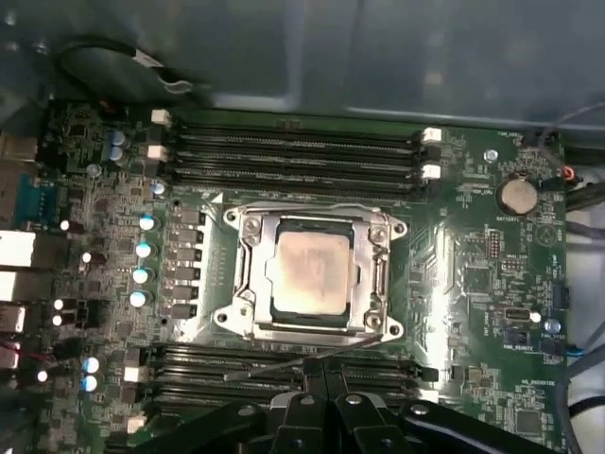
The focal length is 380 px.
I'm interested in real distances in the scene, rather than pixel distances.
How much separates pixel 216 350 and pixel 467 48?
0.186m

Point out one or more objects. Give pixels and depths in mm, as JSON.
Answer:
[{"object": "cpu cover", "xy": [383, 274], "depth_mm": 202}, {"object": "green motherboard", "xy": [473, 285], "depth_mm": 208}, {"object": "thin silvery lever", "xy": [275, 367], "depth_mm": 200}]

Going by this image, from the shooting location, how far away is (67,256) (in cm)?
20.8

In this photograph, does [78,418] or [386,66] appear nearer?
[386,66]

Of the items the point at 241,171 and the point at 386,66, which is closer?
the point at 386,66

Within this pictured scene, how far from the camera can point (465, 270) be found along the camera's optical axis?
0.209 meters

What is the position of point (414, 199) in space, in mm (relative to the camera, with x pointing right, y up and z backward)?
(65, 18, -213)

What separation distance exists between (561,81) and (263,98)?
0.485ft

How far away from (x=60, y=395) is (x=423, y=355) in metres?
0.198

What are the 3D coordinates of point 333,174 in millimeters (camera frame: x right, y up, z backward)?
(19, 32, -212)

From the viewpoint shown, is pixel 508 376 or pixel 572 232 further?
pixel 572 232

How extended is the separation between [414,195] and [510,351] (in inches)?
3.95

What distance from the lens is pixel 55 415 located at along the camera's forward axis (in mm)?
199

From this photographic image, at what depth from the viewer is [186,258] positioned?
204 millimetres

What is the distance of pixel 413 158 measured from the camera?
0.677 ft

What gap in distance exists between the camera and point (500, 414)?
0.200 meters

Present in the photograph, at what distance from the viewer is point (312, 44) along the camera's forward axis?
157mm

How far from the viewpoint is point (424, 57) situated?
6.27 inches
